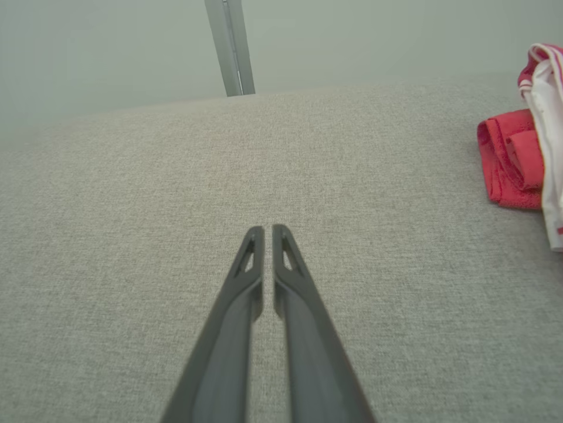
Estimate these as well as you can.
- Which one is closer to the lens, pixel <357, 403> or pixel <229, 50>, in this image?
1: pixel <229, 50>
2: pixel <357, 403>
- 2
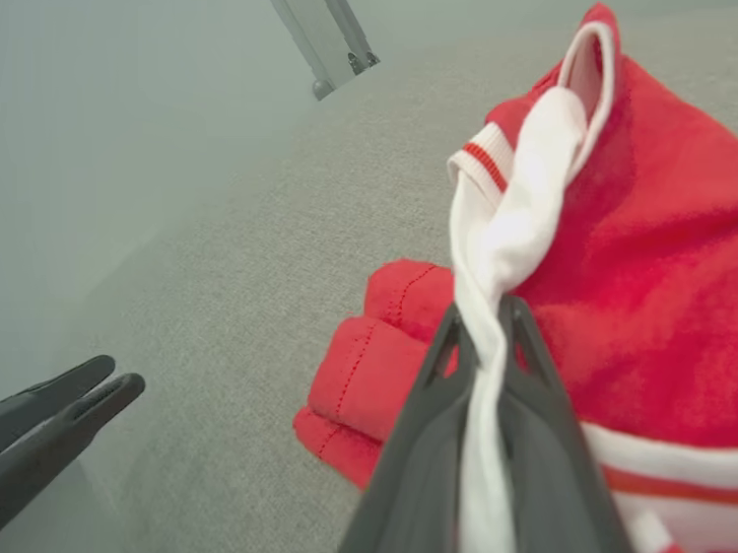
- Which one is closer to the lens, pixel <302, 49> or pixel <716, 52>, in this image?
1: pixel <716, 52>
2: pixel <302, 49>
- 1
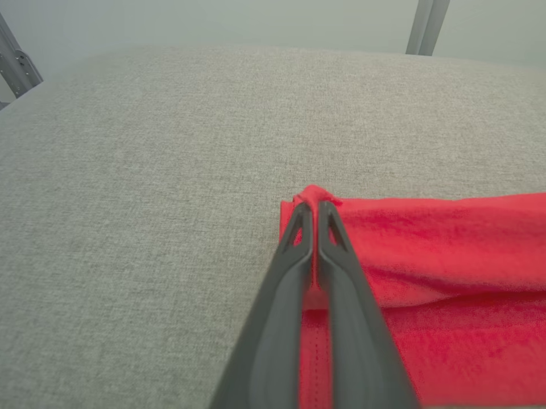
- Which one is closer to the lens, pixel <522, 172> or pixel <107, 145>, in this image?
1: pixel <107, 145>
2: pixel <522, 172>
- 2
